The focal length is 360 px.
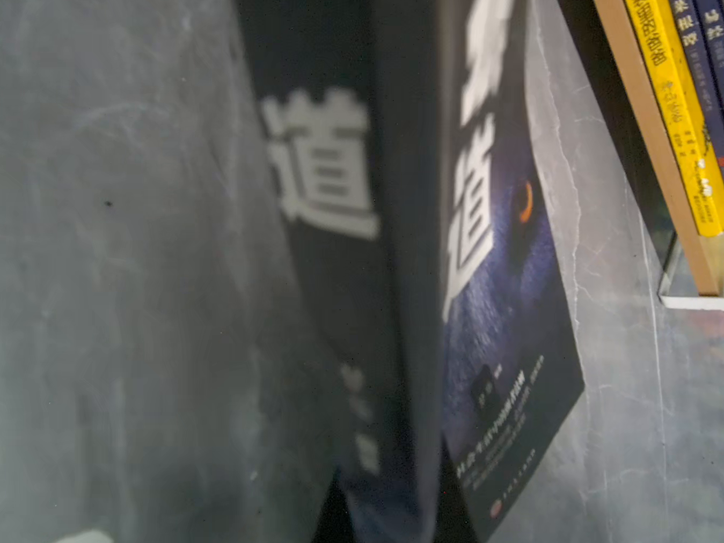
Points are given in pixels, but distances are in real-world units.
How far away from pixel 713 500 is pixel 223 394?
1.495ft

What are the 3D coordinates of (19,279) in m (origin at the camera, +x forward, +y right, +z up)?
(0.084, -0.072, -0.001)

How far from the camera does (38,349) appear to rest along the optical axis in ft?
0.281

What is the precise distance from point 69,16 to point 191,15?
2.7 cm

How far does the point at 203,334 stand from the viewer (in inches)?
4.02

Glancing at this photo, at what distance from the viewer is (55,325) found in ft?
0.286

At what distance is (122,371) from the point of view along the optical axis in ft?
0.306

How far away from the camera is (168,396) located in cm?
9.9

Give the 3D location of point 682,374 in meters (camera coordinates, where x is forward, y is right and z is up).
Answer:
(0.289, 0.269, -0.080)

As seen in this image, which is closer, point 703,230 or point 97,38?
point 97,38

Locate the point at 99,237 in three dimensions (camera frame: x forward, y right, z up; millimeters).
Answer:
(90, -61, 8)

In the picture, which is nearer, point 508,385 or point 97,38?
point 97,38

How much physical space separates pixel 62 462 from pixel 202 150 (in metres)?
0.075

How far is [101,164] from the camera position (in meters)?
0.090

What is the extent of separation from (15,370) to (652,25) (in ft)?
0.868

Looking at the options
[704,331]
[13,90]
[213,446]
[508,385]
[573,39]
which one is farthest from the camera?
[704,331]

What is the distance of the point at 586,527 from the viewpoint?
20.4cm

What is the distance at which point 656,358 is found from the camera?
0.855 ft

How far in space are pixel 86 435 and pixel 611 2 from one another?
25.9 cm

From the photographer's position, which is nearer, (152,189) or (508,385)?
(152,189)

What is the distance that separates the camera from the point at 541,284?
6.83 inches

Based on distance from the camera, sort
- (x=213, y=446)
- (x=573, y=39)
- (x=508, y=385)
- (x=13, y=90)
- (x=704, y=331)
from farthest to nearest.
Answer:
(x=704, y=331), (x=573, y=39), (x=508, y=385), (x=213, y=446), (x=13, y=90)
